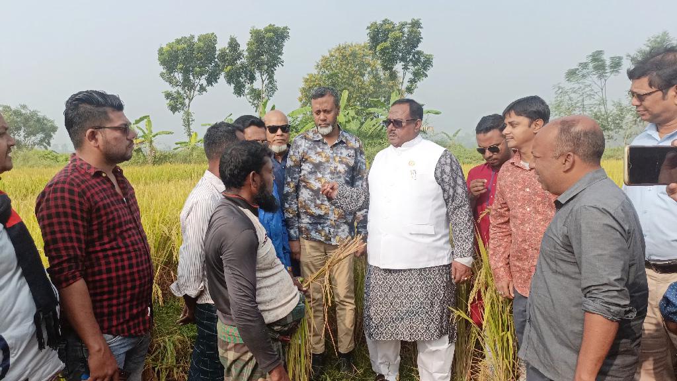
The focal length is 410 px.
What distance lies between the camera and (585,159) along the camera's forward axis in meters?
1.46

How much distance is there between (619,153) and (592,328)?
955 inches

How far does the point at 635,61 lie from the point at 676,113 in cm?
37

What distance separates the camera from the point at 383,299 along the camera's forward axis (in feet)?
8.82

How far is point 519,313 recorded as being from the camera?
2.30 meters

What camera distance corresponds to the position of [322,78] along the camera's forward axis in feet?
88.3

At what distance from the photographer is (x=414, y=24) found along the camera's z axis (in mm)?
25953

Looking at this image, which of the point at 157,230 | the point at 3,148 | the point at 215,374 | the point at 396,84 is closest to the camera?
the point at 3,148

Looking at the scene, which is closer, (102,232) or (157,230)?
(102,232)

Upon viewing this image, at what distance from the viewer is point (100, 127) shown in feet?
5.78

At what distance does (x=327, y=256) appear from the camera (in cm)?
315

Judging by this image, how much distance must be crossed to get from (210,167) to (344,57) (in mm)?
26145

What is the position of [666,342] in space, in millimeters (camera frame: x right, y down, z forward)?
(1721, 801, 2152)

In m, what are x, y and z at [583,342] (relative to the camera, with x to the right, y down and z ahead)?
(0.80, 0.50, 1.34)

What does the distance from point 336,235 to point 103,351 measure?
187 cm

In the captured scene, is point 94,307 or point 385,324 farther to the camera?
point 385,324

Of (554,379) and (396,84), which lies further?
(396,84)

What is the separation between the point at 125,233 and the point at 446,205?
188cm

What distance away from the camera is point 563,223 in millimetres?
1439

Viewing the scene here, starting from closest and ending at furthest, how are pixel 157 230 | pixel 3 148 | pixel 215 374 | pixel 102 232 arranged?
pixel 3 148, pixel 102 232, pixel 215 374, pixel 157 230

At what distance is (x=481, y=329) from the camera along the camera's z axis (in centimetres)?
273

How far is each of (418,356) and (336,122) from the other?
1880mm

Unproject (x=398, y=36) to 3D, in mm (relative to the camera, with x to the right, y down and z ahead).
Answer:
(3688, -9514, 25250)
